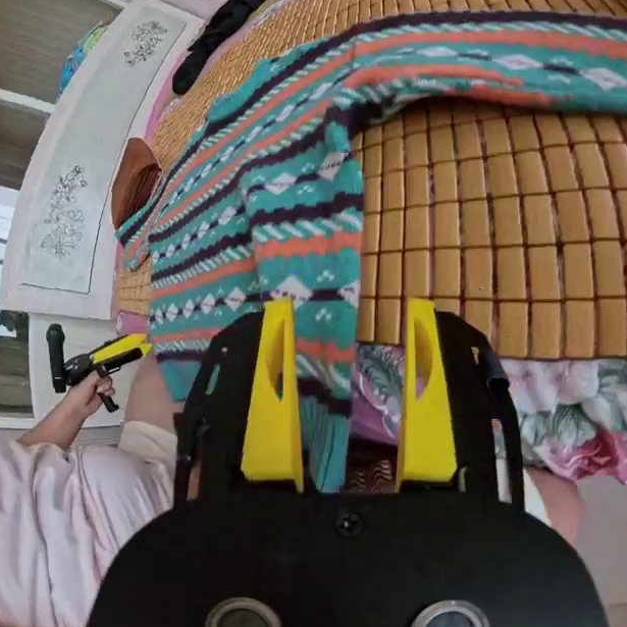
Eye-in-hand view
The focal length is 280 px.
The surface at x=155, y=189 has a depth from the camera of 752mm.
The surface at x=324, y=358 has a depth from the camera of 242mm.
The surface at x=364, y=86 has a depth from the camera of 216mm.
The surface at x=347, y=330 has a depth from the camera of 227mm.
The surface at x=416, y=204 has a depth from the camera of 217mm.
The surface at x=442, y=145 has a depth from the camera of 203mm.
